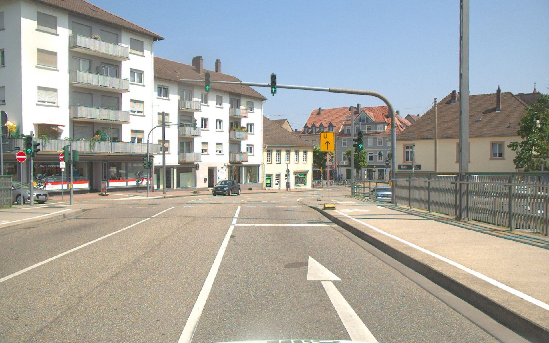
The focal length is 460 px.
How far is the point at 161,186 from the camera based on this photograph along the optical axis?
5119cm

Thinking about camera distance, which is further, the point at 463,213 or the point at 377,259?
the point at 463,213

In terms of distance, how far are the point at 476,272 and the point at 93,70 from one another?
4099 centimetres

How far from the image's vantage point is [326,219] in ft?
51.7

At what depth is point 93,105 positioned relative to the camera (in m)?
41.2

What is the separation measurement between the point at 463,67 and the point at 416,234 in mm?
5249

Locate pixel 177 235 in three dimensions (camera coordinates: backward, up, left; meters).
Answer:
(-11.32, -1.55, 2.49)

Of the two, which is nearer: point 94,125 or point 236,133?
point 94,125

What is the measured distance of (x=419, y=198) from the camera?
16566 mm

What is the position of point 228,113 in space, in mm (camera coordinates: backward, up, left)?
(-59708, 6846, 6496)

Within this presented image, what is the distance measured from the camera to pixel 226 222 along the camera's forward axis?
47.7 ft

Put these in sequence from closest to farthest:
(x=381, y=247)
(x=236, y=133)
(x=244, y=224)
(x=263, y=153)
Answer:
(x=381, y=247) < (x=244, y=224) < (x=236, y=133) < (x=263, y=153)

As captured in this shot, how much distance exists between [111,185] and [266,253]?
122 feet

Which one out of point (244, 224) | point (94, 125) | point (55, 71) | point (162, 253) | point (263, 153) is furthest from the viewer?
point (263, 153)

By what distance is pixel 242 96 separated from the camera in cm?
6223

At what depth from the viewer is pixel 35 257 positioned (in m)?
8.48

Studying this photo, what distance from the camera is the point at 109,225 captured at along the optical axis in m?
14.0

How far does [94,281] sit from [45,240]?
5.27m

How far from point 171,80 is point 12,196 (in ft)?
106

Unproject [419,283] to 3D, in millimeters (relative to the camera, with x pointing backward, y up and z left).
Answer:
(-6540, -1553, -1994)

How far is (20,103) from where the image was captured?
36044 millimetres

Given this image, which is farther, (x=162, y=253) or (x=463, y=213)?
(x=463, y=213)

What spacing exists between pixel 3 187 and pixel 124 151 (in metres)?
24.0
